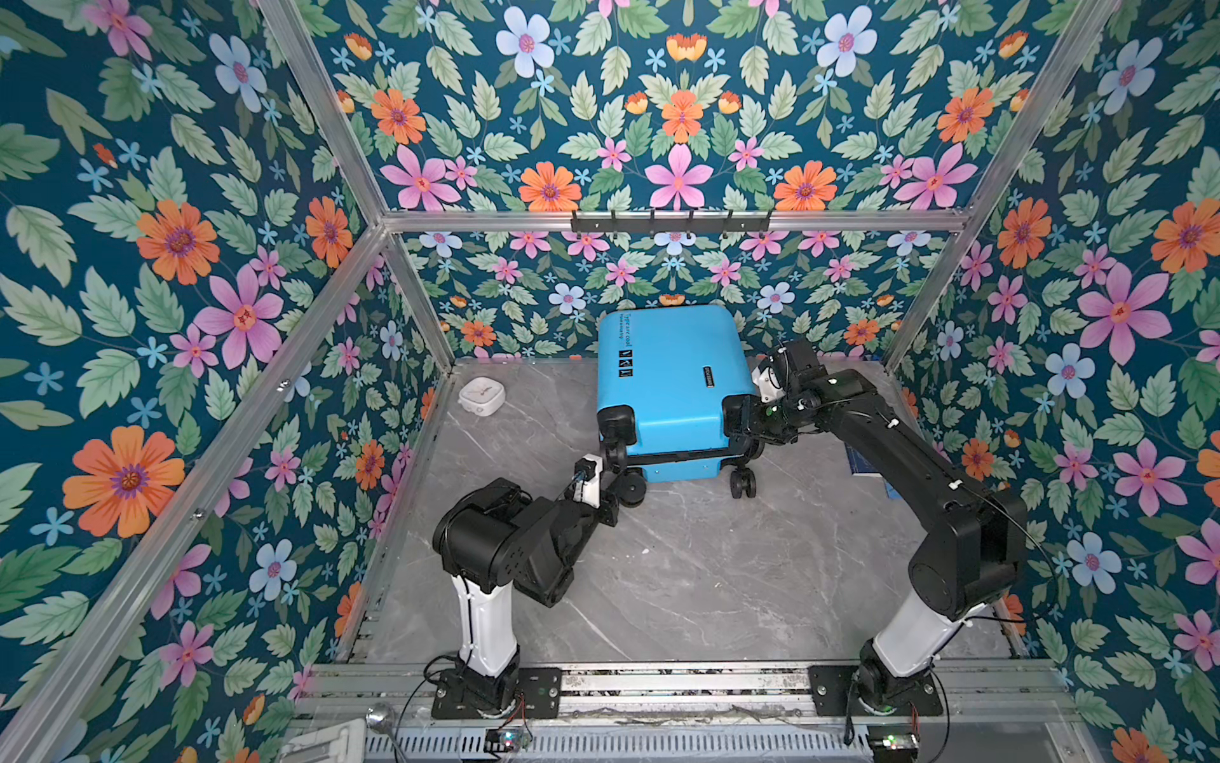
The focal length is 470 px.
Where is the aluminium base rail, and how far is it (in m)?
(694, 694), 0.758 m
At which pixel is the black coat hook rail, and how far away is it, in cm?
(730, 224), 92.7 cm
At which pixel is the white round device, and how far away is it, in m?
(483, 397), 1.103 m
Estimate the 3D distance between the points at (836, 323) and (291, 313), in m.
1.125
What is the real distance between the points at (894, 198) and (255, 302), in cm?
112.2
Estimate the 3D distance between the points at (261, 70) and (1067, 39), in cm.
121.5
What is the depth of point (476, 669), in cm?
63.5
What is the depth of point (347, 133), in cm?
82.0
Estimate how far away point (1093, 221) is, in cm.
70.6
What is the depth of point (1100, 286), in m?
0.694
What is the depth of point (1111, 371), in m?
0.684
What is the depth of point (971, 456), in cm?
97.7
